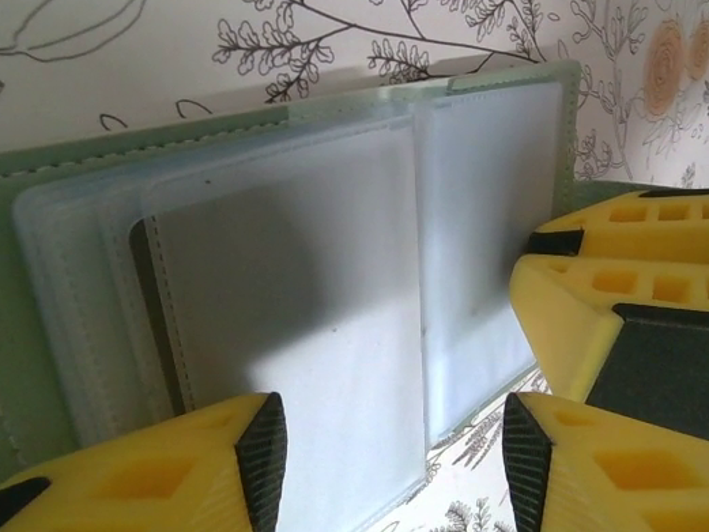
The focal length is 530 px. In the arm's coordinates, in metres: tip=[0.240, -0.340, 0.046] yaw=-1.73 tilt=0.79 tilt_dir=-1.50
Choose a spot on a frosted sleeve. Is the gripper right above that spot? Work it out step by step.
Frosted sleeve: at (298, 304)
Going straight down, the gripper lands at: (314, 366)
Error right in the image: about -0.003 m
Error up in the image: about 0.015 m
Image right, in the arm's axes = (cos(yaw), sin(yaw)) = (cos(-1.73), sin(-1.73)) = (-0.159, -0.987)
Image up, in the arm's axes = (-sin(yaw), cos(yaw)) = (0.987, -0.159)
Move = error right * image right + error up * image up = -0.003 * (-0.159, -0.987) + 0.015 * (0.987, -0.159) = (0.015, 0.001) m
Goal = tip + move = (0.240, -0.340) + (0.015, 0.001) = (0.255, -0.339) m
Length of the move = sqrt(0.015^2 + 0.001^2) = 0.015 m
Lined up (within 0.02 m)? 0.015 < 0.02, so yes
